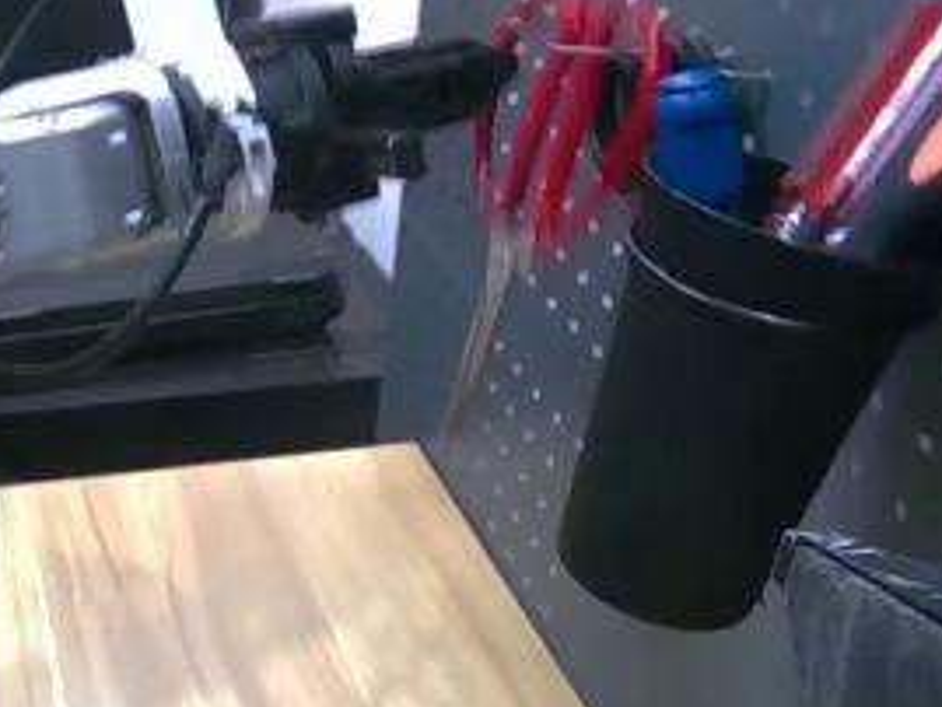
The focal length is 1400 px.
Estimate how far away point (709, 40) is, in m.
0.500
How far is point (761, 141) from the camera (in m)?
0.478
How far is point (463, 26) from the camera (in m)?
0.713
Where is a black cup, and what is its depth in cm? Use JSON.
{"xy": [751, 351], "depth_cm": 33.8}
